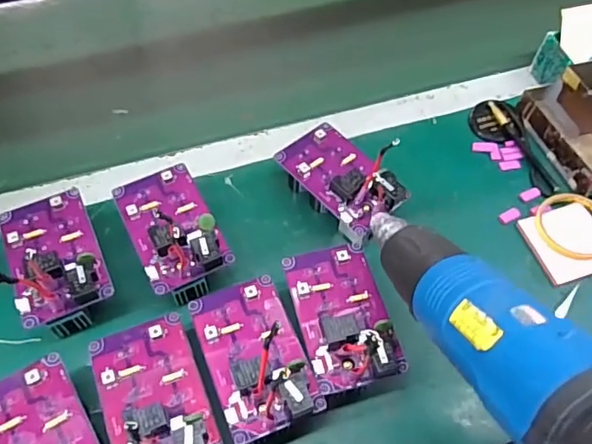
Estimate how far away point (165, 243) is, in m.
0.53
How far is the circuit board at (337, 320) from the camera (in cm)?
49.9
